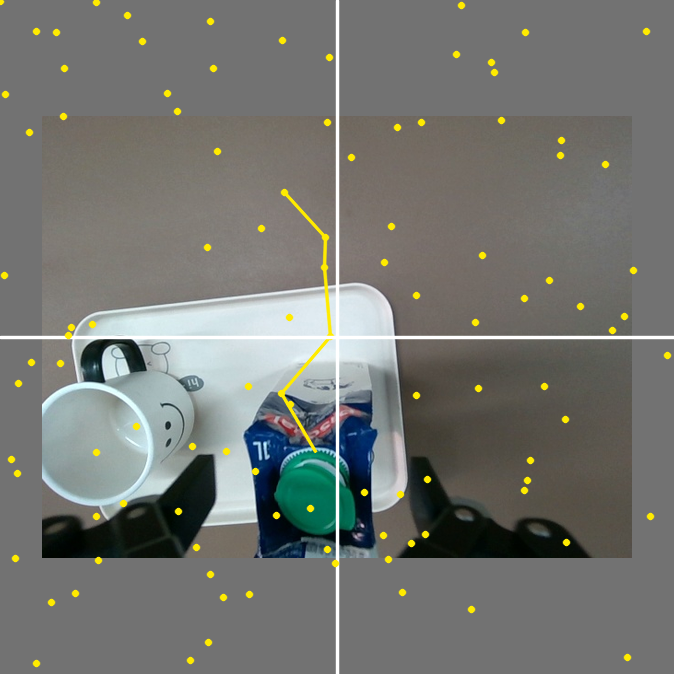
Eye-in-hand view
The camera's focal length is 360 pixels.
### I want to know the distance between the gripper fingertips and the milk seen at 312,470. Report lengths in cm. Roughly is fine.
2 cm

